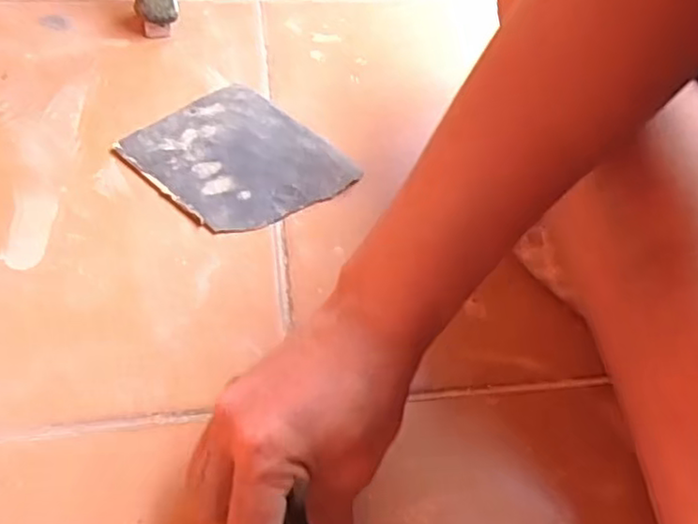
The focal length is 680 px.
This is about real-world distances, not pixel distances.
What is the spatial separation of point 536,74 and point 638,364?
0.495 feet

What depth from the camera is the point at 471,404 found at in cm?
38.0

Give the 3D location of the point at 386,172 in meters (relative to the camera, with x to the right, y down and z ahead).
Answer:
(0.026, -0.063, 0.478)

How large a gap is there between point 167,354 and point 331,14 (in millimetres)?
368

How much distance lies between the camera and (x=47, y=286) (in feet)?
1.340

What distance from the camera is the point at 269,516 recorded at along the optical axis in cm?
27.0

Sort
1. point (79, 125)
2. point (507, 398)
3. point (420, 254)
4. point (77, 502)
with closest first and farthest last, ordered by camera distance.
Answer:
point (420, 254)
point (77, 502)
point (507, 398)
point (79, 125)

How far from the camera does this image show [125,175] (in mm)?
470

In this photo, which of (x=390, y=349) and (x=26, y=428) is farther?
(x=26, y=428)

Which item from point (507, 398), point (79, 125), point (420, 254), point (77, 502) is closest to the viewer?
point (420, 254)

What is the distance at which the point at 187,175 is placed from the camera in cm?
46.7

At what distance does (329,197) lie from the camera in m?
0.466

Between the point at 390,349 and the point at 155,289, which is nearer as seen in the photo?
the point at 390,349

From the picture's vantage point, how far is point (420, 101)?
20.94 inches

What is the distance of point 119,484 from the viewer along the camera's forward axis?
34.1 centimetres

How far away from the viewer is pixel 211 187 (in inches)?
18.23

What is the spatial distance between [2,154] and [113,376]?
0.664 feet

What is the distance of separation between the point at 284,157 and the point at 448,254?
0.231 metres

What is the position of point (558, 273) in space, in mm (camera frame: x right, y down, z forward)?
(127, 7, 409)

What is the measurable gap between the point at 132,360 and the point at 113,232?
0.324 ft

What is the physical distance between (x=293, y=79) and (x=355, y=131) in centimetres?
7.8

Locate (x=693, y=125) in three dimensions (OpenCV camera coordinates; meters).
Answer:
(0.156, -0.062, 0.305)

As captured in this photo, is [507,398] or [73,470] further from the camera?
[507,398]
